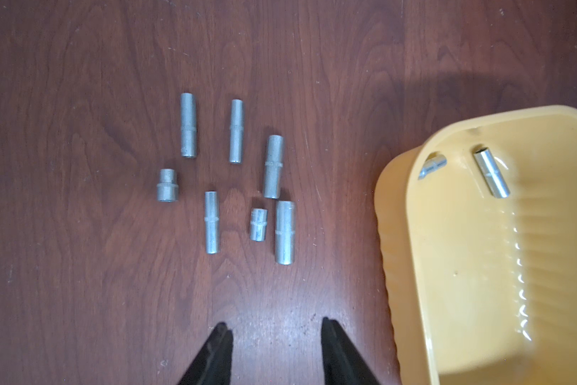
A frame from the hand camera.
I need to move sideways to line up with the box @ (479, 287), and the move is 192mm right.
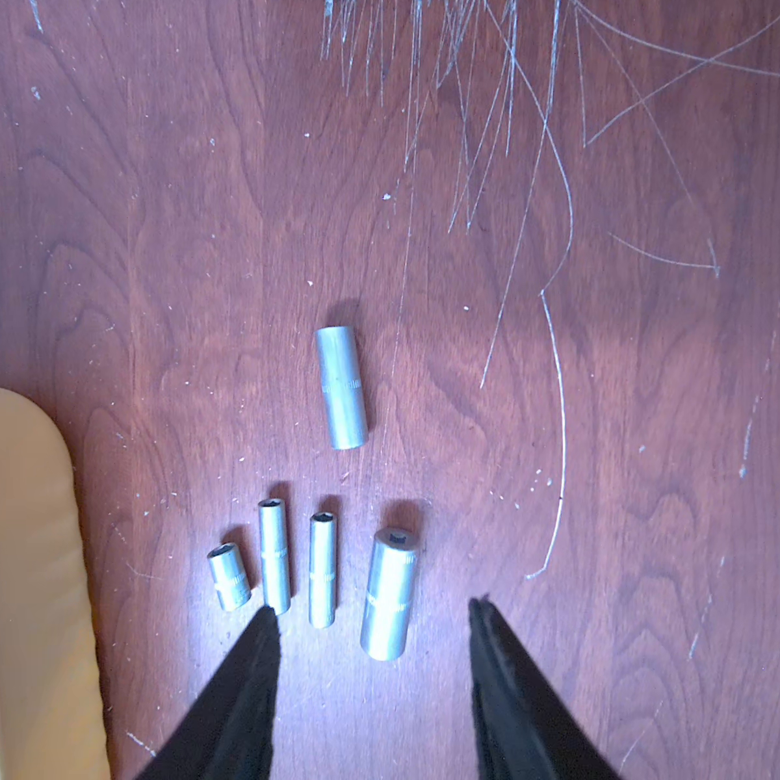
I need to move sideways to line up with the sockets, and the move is 27mm left.
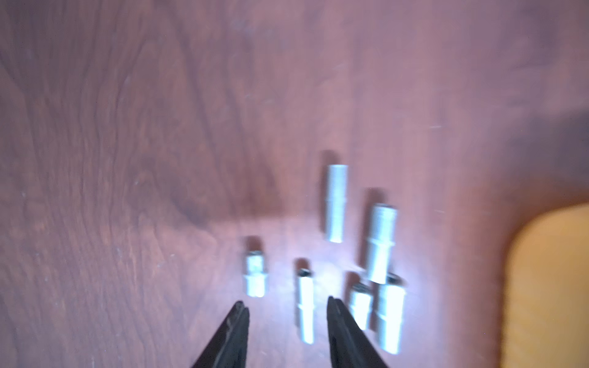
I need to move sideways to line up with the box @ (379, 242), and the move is 59mm right.
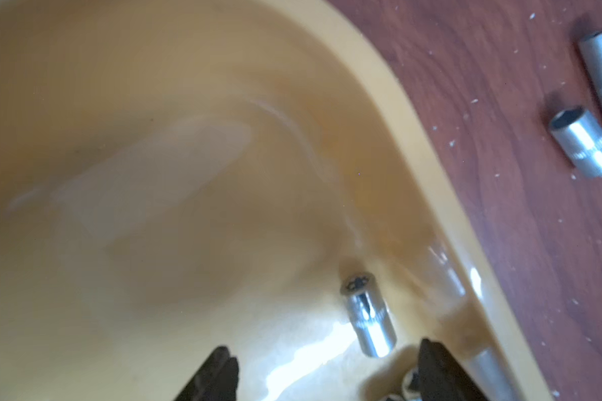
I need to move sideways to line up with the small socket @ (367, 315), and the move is 12mm right.
